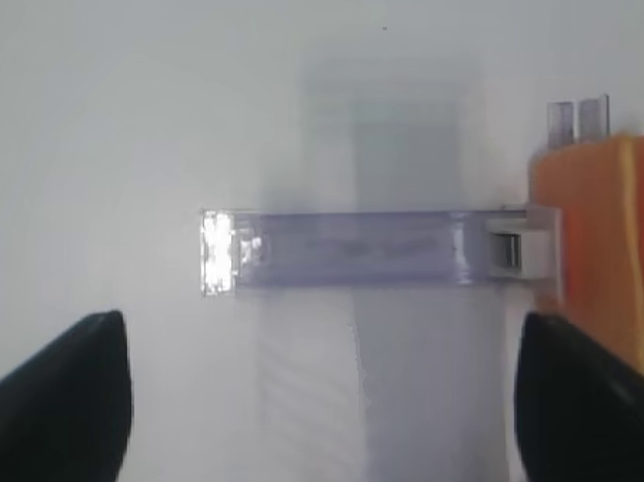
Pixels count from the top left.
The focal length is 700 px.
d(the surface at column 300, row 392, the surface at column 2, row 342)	5.3 in
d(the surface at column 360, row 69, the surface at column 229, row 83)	2.4 in
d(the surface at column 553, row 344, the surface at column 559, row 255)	7.5 in
